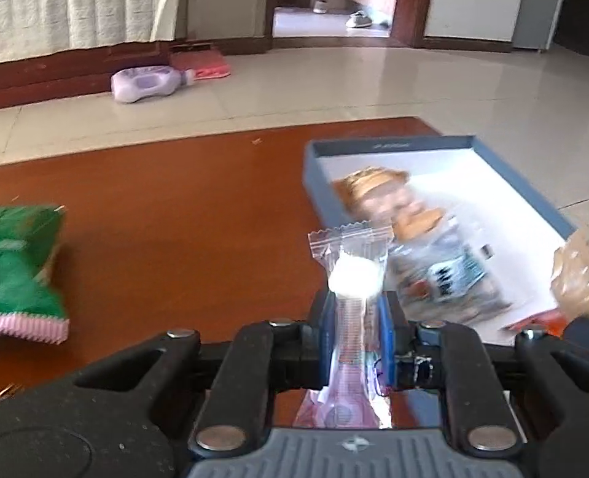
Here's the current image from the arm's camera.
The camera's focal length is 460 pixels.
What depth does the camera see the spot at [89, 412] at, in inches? Approximately 2.8 inches.
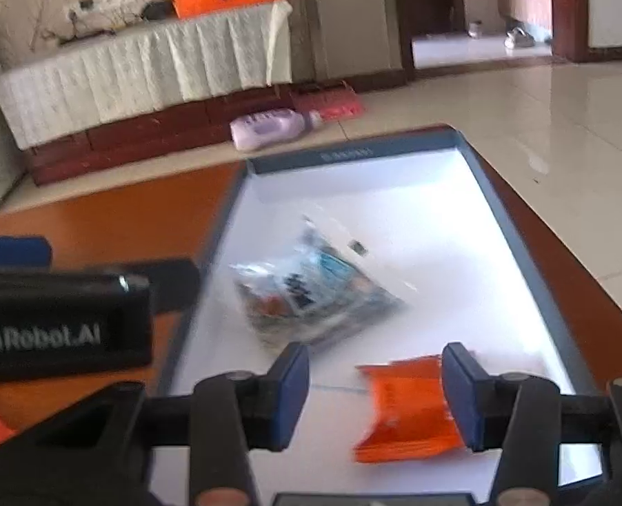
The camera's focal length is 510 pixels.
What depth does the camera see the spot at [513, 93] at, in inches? Approximately 78.8 inches.
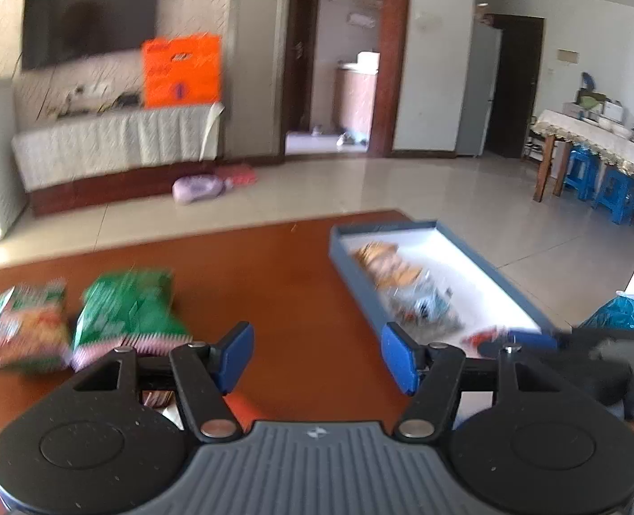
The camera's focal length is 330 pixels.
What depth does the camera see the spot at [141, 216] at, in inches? Approximately 61.0 inches.
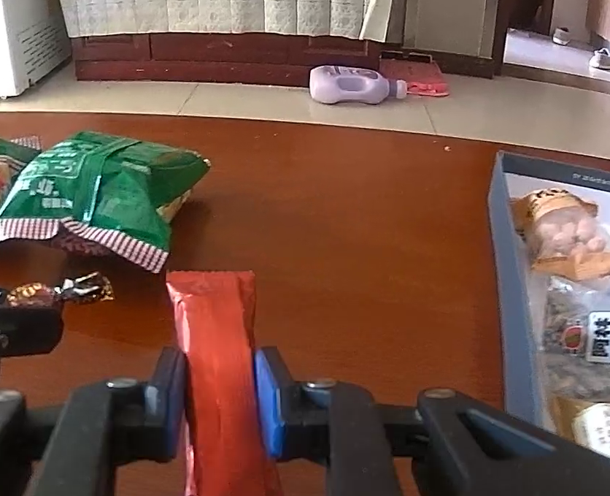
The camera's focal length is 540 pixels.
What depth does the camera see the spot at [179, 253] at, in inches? Approximately 12.9 inches.
